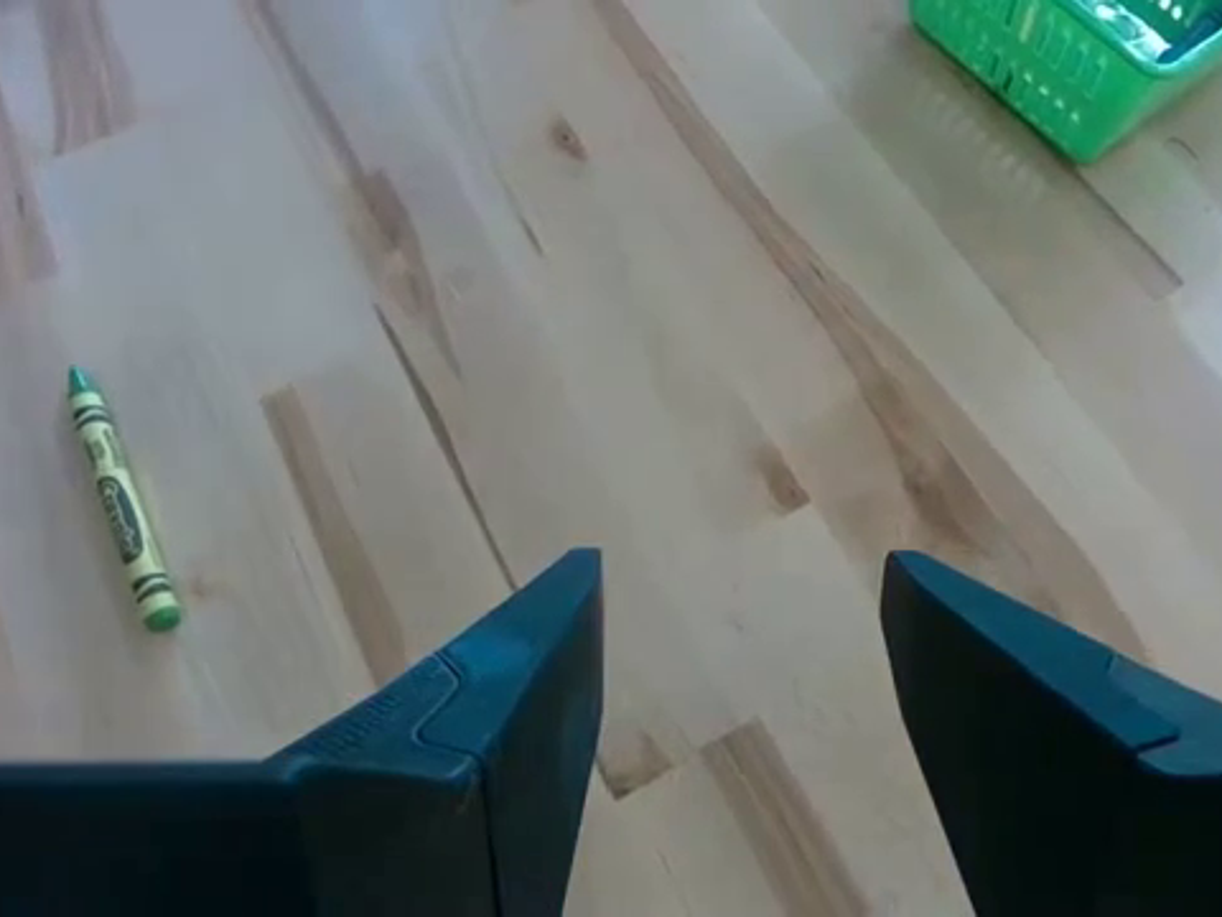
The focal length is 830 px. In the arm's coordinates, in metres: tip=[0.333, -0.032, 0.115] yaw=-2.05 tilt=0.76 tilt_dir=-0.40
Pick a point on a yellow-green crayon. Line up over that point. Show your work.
Yellow-green crayon: pixel (92, 419)
Where the gripper would land: (756, 702)
Gap right in the image ~ -0.198 m
Gap up in the image ~ 0.080 m
Image right, in the arm's axes = (cos(yaw), sin(yaw)) = (cos(-2.05), sin(-2.05)) = (-0.461, -0.887)
Image up, in the arm's axes = (-sin(yaw), cos(yaw)) = (0.887, -0.461)
Move = gap right * image right + gap up * image up = -0.198 * (-0.461, -0.887) + 0.080 * (0.887, -0.461) = (0.162, 0.139) m
Target = tip + move = (0.333, -0.032) + (0.162, 0.139) = (0.495, 0.107) m
Distance to move = sqrt(0.162**2 + 0.139**2) = 0.213 m
Lined up to begin with (within 0.02 m)? 0.213 >= 0.02, so no
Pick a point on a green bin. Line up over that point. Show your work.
Green bin: pixel (1050, 54)
Where the gripper would land: (756, 702)
Gap right in the image ~ 0.097 m
Gap up in the image ~ 0.191 m
Image right, in the arm's axes = (cos(yaw), sin(yaw)) = (cos(-2.05), sin(-2.05)) = (-0.461, -0.887)
Image up, in the arm's axes = (-sin(yaw), cos(yaw)) = (0.887, -0.461)
Move = gap right * image right + gap up * image up = 0.097 * (-0.461, -0.887) + 0.191 * (0.887, -0.461) = (0.125, -0.174) m
Target = tip + move = (0.333, -0.032) + (0.125, -0.174) = (0.458, -0.206) m
Distance to move = sqrt(0.125**2 + (-0.174)**2) = 0.214 m
Lined up to begin with (within 0.02 m)? 0.214 >= 0.02, so no
